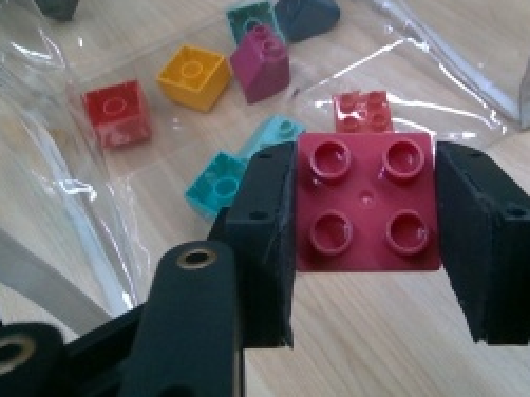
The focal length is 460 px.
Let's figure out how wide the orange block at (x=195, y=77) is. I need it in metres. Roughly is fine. 0.04
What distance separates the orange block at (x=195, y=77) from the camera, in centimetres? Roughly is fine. 28
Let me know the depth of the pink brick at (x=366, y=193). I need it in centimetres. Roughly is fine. 10
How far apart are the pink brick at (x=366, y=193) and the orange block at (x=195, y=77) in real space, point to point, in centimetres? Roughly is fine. 21
